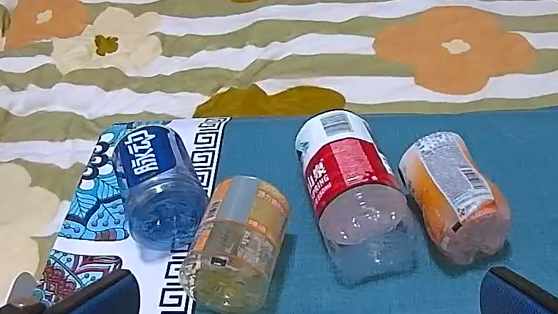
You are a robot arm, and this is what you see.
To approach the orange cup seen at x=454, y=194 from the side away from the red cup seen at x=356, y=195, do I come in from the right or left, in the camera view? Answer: Right
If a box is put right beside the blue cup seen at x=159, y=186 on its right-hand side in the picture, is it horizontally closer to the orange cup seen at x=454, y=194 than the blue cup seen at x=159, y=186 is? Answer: Yes
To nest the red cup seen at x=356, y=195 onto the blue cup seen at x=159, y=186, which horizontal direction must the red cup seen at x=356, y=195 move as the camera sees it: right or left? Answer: Left
